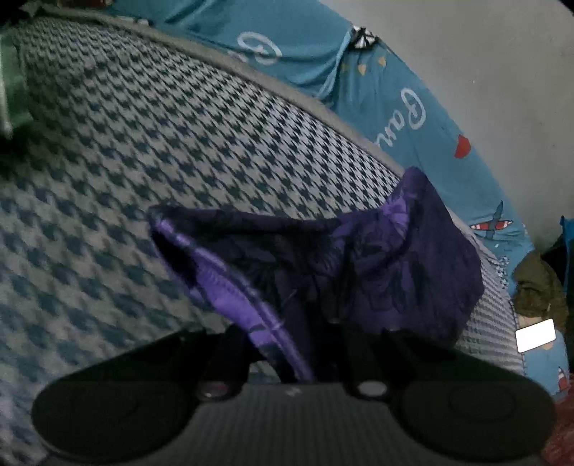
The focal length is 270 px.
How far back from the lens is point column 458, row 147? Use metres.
0.482
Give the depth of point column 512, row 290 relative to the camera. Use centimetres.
68.4
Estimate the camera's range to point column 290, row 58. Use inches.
13.9
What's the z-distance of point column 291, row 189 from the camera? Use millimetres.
278
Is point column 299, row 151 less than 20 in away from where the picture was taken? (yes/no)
yes
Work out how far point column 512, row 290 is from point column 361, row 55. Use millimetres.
859
